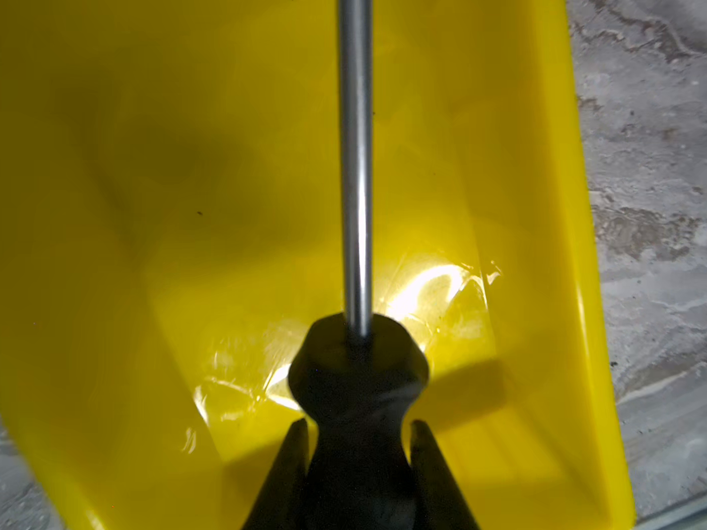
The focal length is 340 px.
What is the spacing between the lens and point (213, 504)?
6.50 inches

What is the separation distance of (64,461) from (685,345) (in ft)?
0.995

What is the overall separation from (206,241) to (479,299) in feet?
0.454

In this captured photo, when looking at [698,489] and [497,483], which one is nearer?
[497,483]

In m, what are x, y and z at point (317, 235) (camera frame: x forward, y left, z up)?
(0.163, 0.017, 0.013)

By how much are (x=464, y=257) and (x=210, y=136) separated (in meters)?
0.131

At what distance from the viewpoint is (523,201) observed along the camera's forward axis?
11.3cm

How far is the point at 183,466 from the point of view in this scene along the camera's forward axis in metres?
0.151

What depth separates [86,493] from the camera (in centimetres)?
10.4

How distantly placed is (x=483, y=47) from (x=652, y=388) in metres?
0.222

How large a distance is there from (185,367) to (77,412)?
6.3 cm

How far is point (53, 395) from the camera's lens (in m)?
0.102

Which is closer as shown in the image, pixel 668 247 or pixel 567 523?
pixel 567 523

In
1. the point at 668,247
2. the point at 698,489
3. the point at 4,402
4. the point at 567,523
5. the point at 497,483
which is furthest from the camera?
the point at 698,489

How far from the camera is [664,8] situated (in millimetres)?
158

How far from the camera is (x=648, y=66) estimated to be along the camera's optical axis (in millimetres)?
164

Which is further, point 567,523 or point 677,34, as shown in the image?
point 677,34

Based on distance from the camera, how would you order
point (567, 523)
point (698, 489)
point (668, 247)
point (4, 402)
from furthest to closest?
1. point (698, 489)
2. point (668, 247)
3. point (567, 523)
4. point (4, 402)

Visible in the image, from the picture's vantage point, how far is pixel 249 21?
14.1cm

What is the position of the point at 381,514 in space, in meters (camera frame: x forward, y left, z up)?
(0.063, -0.005, -0.043)

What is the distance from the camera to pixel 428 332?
178 millimetres

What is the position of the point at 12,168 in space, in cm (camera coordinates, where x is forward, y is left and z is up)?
(10.7, 10.4, 2.8)

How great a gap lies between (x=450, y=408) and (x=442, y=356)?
3.1cm
